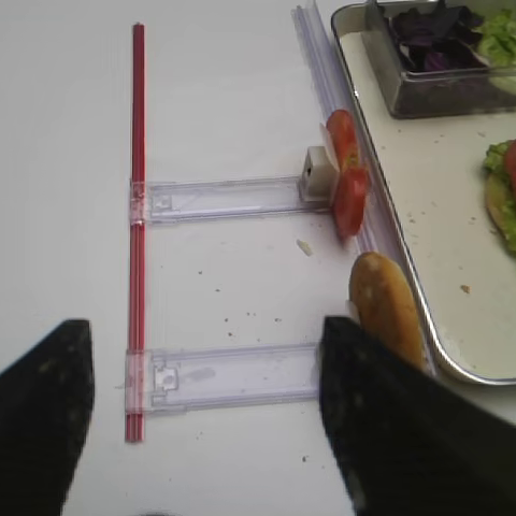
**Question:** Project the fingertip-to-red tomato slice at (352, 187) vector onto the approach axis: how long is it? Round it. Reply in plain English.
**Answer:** 23 cm forward.

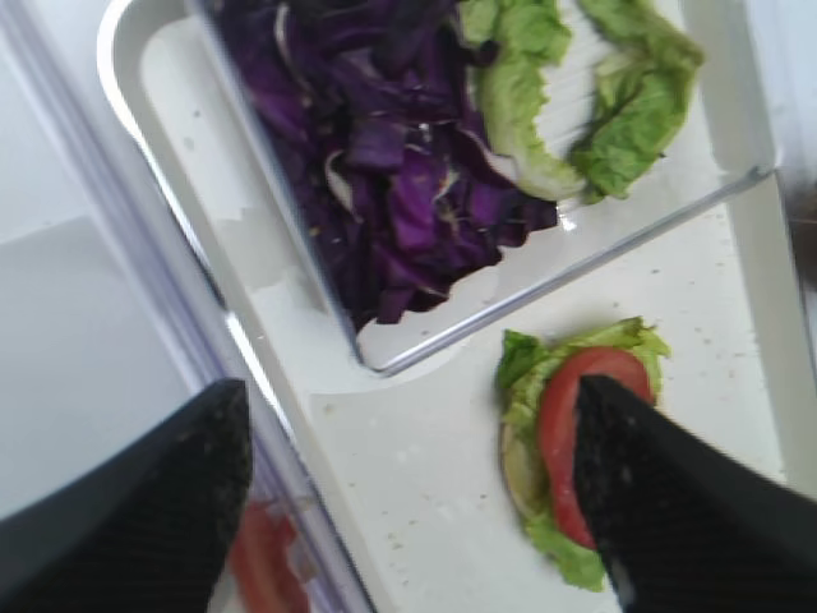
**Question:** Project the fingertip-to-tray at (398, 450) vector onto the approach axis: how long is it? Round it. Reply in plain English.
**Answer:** 12 cm forward.

